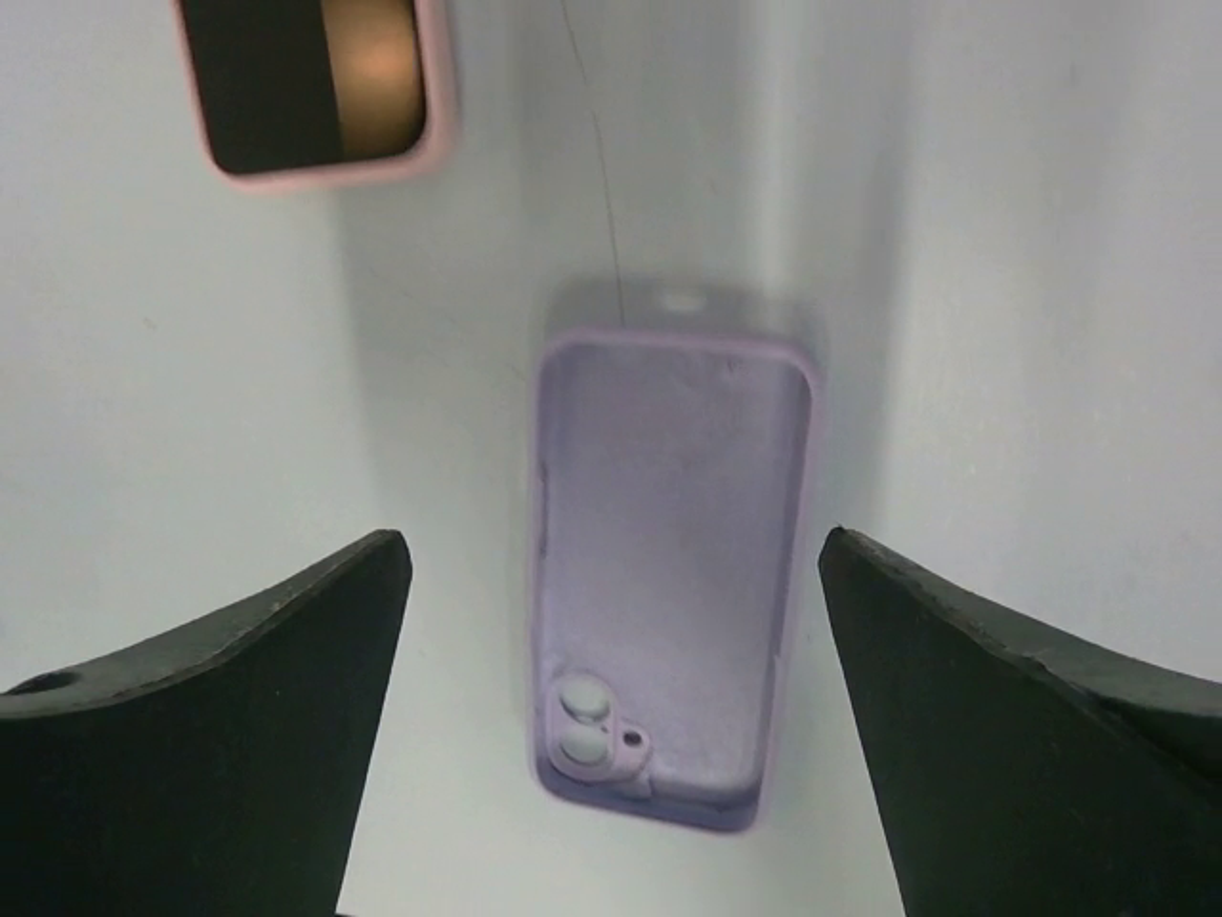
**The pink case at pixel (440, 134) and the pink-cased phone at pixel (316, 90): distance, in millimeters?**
~35 mm.

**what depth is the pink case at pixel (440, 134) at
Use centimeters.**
~18.5 cm.

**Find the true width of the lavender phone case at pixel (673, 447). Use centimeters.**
~7.4 cm.

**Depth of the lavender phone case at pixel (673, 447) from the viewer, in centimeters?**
~20.3 cm.

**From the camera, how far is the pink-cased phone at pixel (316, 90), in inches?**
~7.4 in.

